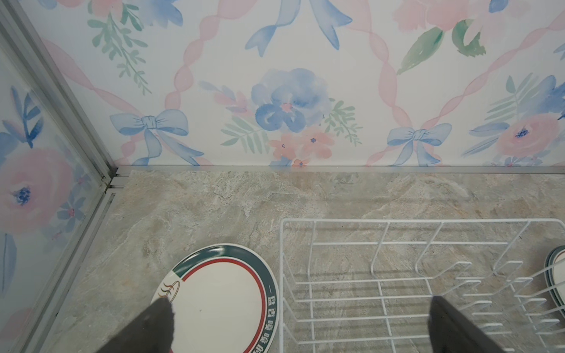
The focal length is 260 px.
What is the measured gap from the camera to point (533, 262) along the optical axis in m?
0.463

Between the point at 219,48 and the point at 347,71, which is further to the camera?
the point at 347,71

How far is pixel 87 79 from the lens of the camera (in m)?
0.459

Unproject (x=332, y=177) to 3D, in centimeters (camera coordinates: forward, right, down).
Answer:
(57.4, 11.2, 0.1)

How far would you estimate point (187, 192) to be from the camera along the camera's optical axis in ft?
1.775

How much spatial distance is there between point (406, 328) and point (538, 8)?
0.524 metres

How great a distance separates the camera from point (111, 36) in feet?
1.345

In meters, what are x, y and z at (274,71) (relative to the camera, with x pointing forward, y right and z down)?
(0.453, -0.013, -0.174)

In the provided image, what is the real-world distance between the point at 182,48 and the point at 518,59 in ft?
1.961

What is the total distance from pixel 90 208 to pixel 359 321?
1.832ft

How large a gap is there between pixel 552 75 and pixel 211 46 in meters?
0.646

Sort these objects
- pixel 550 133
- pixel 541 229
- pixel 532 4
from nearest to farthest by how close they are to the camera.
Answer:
pixel 532 4
pixel 541 229
pixel 550 133

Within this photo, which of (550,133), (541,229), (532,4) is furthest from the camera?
(550,133)

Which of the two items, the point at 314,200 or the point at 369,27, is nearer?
the point at 369,27

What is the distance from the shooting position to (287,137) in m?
0.558

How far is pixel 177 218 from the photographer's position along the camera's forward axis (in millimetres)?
503

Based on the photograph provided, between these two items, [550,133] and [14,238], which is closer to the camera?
[14,238]

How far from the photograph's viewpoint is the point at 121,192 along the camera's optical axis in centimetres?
53.8

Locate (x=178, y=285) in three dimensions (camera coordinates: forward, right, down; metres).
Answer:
(0.411, -0.154, 0.151)

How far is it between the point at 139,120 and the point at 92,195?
0.191 metres

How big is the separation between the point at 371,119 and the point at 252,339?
0.424 meters

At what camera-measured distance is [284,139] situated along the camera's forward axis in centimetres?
56.0

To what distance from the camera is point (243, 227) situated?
495 millimetres
